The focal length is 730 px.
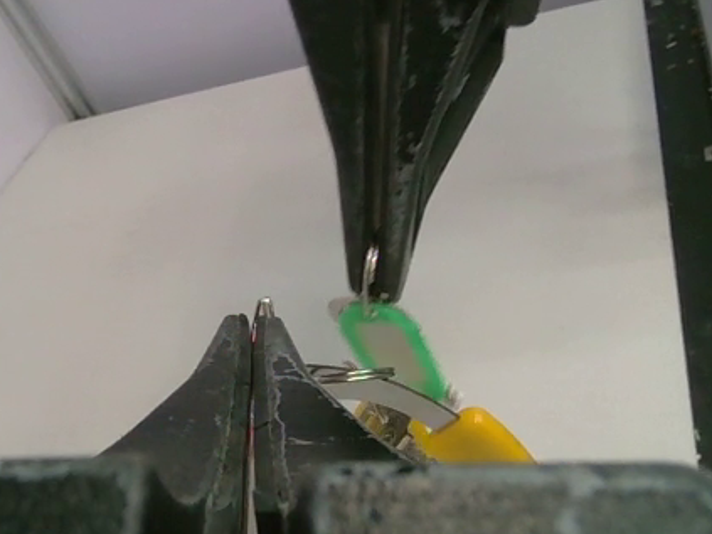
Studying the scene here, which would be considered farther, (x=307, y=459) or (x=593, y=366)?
(x=593, y=366)

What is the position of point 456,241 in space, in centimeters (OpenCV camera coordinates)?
(6.7, -1.8, 50.9)

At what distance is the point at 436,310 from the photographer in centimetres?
47.1

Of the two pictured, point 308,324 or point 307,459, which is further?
point 308,324

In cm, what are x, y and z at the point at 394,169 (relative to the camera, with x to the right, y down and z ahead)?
(0.8, -2.2, 16.7)

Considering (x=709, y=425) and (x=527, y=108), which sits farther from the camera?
(x=527, y=108)

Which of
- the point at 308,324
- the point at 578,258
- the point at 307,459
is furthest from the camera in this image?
the point at 308,324

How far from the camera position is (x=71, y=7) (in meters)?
0.846

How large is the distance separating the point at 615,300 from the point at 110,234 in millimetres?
453

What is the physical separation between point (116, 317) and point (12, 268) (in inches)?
7.53

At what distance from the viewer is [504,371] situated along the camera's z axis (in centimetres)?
42.2

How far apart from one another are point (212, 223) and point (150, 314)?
10.4 centimetres

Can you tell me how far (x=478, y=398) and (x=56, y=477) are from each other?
39.6cm

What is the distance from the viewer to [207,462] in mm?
76

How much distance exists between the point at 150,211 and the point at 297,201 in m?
0.162

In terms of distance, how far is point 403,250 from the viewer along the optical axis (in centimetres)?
18.1

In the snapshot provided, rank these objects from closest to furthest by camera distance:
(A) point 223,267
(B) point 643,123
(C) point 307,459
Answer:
(C) point 307,459, (B) point 643,123, (A) point 223,267

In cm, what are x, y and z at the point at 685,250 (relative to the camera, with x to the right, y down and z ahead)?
(19.0, -1.0, 44.8)

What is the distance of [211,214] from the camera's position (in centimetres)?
64.0

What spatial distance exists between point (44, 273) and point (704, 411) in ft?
1.806

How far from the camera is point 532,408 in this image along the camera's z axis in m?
0.400

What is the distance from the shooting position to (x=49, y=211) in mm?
751

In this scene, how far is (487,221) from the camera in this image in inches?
20.24
